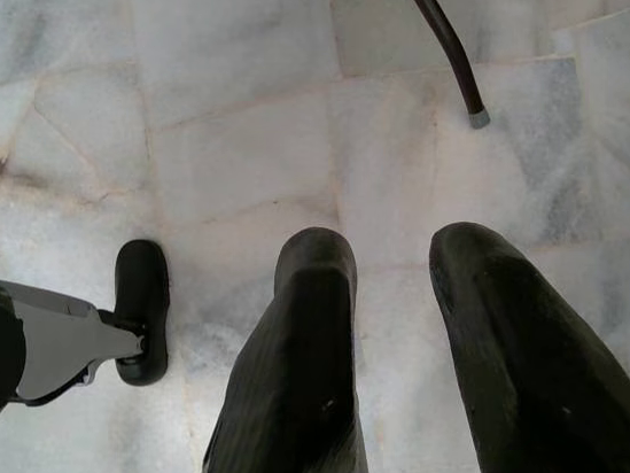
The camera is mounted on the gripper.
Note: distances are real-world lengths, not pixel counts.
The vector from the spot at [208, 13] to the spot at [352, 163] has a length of thirty centimetres.
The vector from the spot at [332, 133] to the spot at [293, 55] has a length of thirteen centimetres.
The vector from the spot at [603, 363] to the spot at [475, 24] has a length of sixty-nine centimetres.
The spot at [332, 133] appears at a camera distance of sixty-four centimetres.
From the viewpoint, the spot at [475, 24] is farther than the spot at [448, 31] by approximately nine centimetres.
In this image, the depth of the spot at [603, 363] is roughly six centimetres.
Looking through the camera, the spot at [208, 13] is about sixty-six centimetres away.
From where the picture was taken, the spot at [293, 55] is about sixty-five centimetres away.
